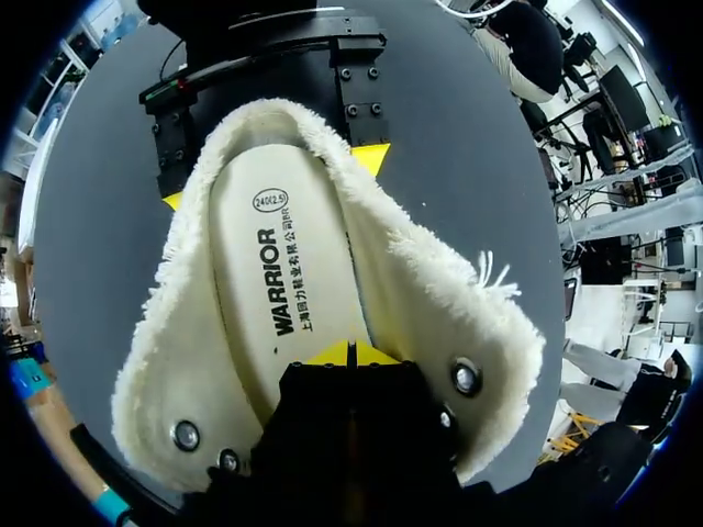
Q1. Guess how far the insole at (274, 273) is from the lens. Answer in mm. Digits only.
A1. 102

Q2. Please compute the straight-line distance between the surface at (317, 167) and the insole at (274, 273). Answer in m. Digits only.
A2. 0.056

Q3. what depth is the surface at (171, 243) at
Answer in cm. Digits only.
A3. 6.2

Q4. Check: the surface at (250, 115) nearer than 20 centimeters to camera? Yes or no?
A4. Yes

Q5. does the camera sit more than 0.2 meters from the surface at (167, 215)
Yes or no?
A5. No

